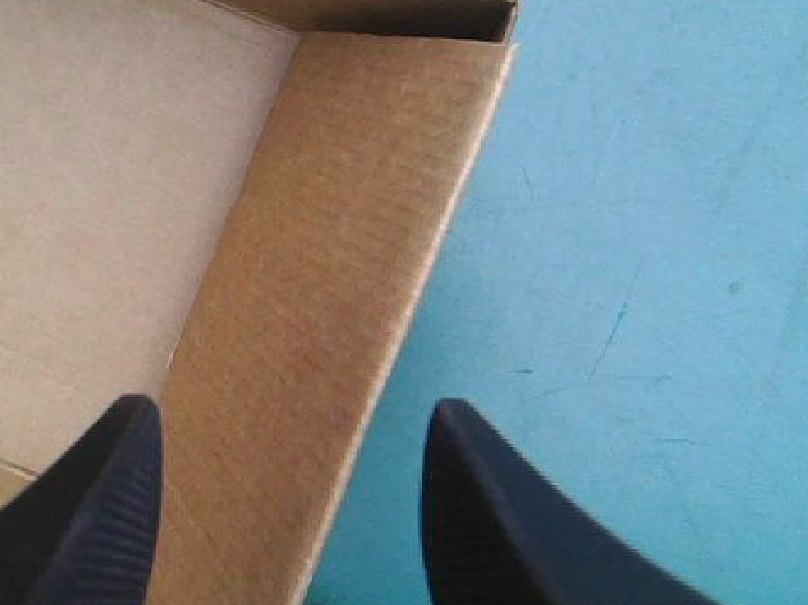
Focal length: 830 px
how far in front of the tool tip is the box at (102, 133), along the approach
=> In the gripper's forward direction, the gap from the tips to the box measures 0.179 m.
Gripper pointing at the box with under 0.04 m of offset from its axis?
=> No.
